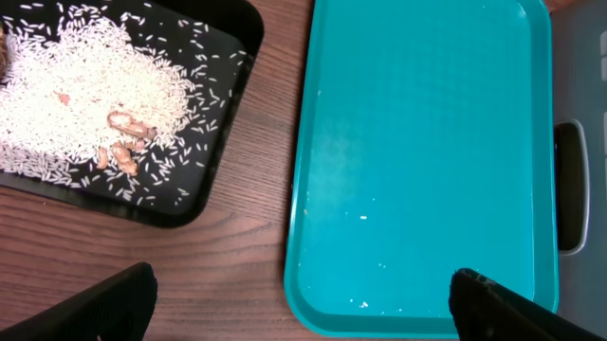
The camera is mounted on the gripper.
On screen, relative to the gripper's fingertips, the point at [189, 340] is lower.
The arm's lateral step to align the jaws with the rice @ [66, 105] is 6.9 in left.
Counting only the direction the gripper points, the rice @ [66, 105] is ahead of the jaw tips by 6.0 in.
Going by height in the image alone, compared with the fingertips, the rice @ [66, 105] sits higher.
